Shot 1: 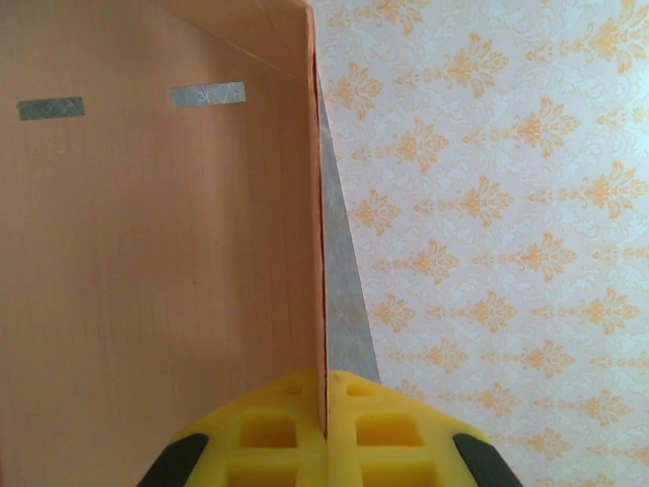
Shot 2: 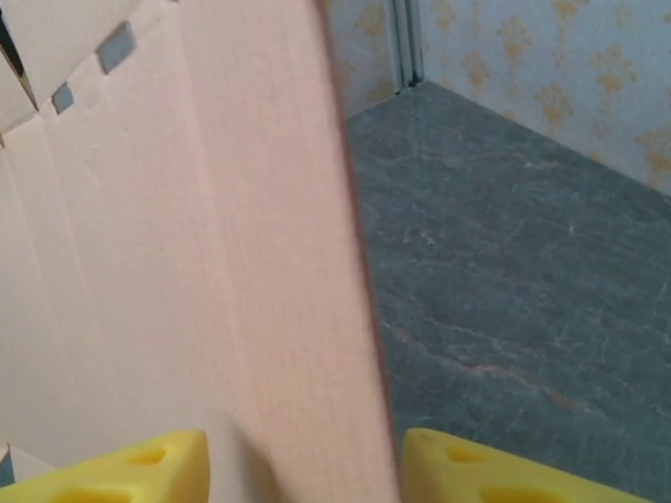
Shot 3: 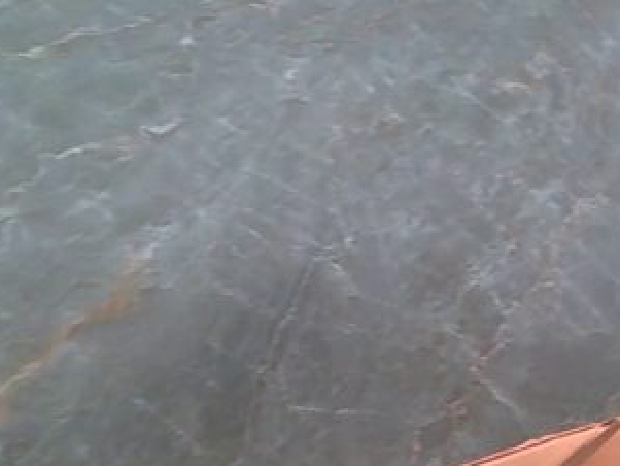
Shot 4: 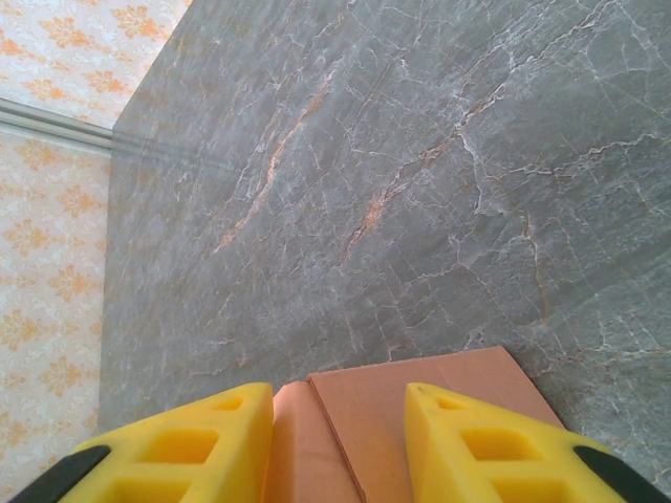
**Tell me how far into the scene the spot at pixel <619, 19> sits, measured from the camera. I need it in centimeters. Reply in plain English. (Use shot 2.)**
Approximately 52.0cm.

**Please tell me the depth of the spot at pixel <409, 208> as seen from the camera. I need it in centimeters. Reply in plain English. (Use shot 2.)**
About 61.0cm.

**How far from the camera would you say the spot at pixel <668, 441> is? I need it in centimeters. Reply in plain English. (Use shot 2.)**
That's 37.3cm.

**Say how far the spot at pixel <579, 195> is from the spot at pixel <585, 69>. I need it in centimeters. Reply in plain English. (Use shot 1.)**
Roughly 12.2cm in a straight line.

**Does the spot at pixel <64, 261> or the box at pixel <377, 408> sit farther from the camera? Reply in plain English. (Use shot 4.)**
The more distant is the spot at pixel <64, 261>.

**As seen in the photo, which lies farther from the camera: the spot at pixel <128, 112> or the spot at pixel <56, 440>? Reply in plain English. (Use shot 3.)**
The spot at pixel <128, 112> sits farther back.

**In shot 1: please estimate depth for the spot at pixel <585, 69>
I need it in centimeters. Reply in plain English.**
The spot at pixel <585, 69> sits about 36.5cm away.

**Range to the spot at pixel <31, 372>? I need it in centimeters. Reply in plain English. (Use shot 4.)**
I'd estimate 58.5cm.

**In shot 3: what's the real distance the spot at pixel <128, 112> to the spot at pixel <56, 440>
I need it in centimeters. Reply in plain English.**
Around 11.1cm, point to point.

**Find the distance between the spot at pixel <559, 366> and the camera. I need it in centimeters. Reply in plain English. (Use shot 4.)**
Roughly 14.8cm.

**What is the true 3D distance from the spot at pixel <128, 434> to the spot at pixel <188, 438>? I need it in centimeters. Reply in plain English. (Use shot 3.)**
I get 1.5cm.

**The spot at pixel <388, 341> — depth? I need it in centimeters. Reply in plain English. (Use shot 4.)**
Around 20.6cm.

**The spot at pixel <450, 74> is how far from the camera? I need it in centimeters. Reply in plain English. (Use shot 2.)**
Somewhere near 80.0cm.

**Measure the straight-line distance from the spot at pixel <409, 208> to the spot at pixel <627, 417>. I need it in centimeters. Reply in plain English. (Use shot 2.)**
approx 30.4cm

